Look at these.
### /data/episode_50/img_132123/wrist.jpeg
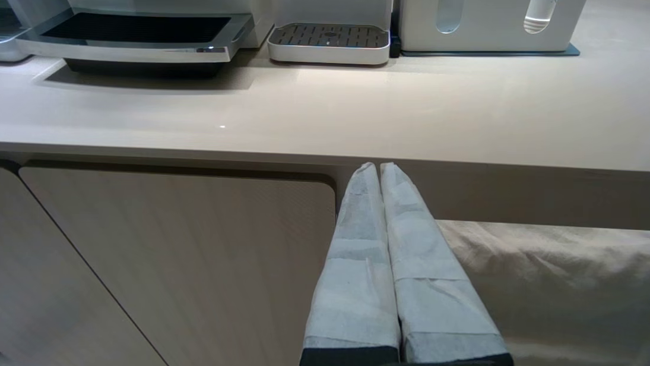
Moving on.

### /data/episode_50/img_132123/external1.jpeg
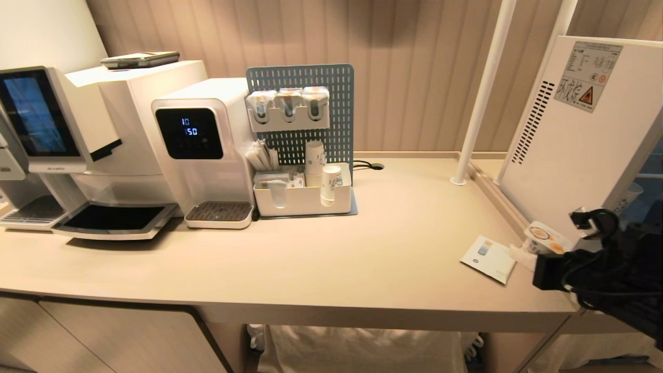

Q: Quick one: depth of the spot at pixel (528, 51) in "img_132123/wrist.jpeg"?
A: It's roughly 24.4 inches from the lens.
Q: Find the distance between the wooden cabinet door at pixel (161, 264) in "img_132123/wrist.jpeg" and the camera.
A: 24.2 inches, roughly.
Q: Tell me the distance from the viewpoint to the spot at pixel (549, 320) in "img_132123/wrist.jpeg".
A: The depth is 29.1 inches.
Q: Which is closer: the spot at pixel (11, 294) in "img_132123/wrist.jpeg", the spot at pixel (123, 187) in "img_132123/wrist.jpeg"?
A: The spot at pixel (123, 187) in "img_132123/wrist.jpeg", I think.
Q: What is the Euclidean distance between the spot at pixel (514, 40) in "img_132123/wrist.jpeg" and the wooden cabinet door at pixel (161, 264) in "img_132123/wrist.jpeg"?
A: 25.9 inches
